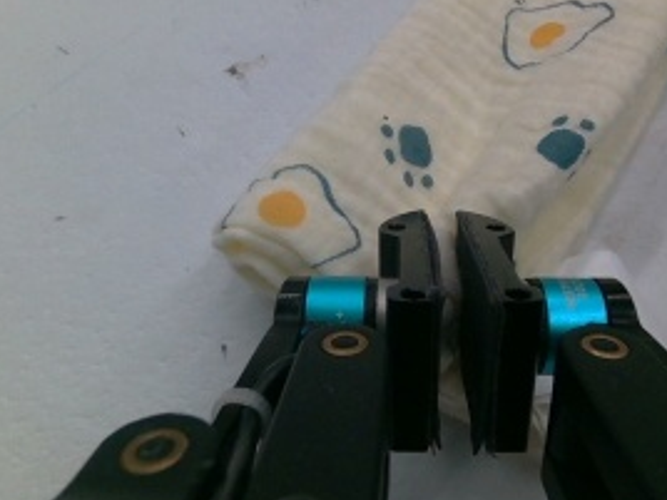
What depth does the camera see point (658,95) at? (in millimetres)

146

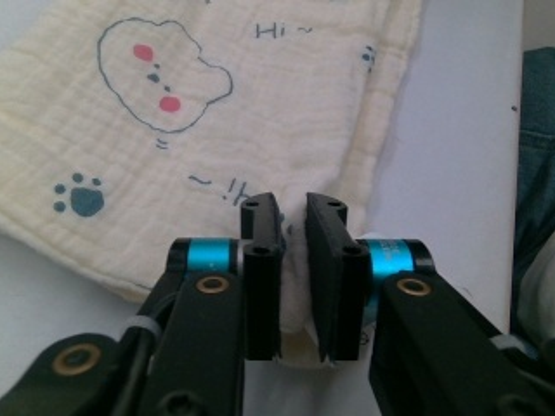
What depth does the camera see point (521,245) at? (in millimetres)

232

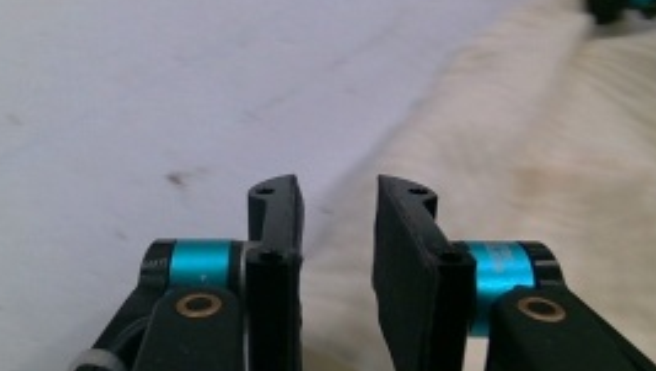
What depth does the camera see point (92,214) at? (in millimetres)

158

